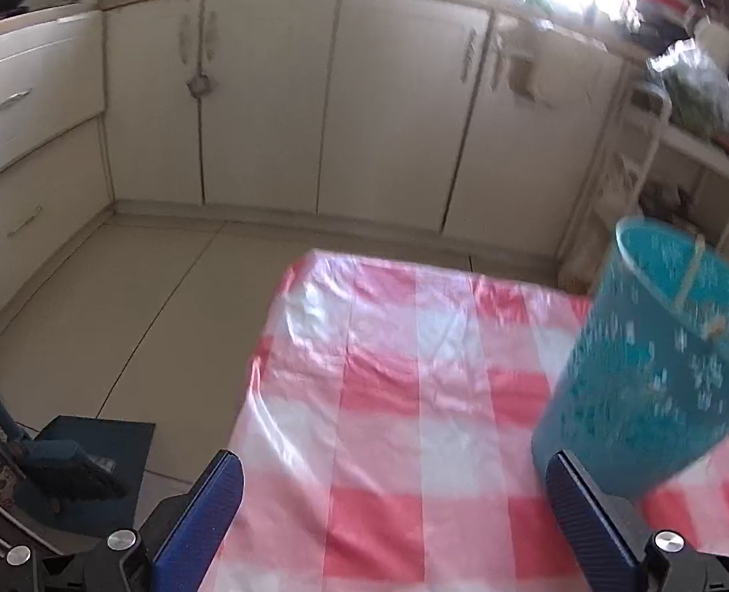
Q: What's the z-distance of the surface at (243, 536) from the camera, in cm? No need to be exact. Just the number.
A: 19
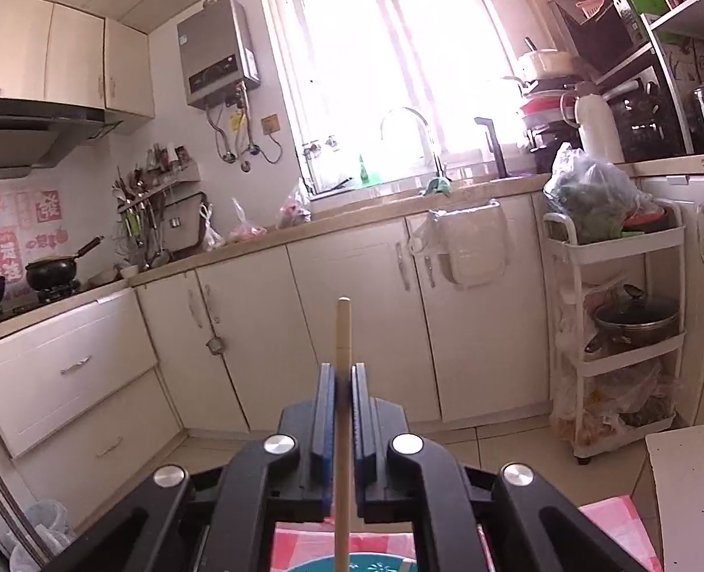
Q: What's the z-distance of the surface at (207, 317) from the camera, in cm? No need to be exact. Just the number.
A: 118
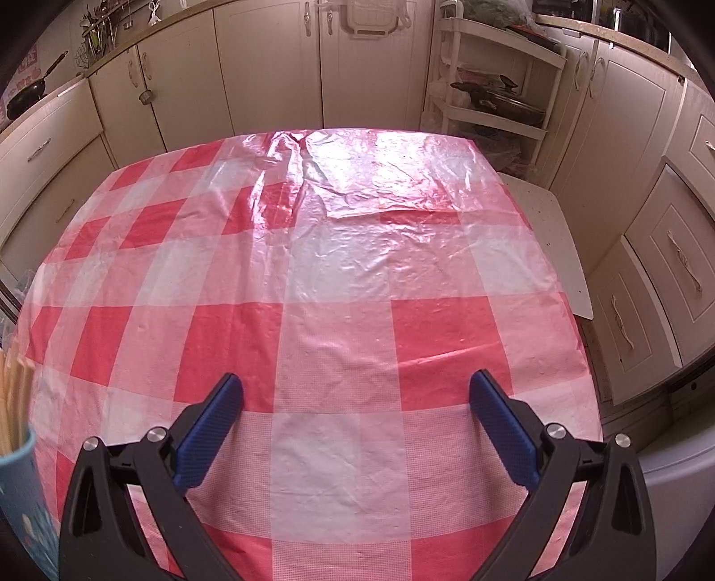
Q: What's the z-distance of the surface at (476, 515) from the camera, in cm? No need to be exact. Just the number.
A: 8
